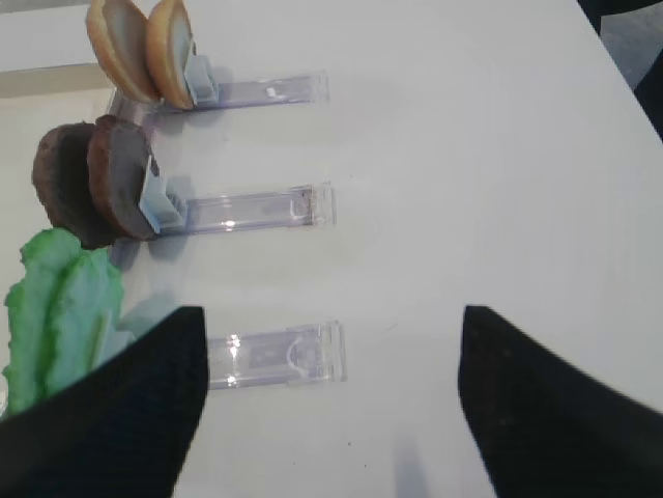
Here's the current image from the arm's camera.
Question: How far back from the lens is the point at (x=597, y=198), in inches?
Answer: 15.4 inches

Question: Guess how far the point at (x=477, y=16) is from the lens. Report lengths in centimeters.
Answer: 54.6 centimeters

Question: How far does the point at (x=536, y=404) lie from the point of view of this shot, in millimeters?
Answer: 82 millimeters

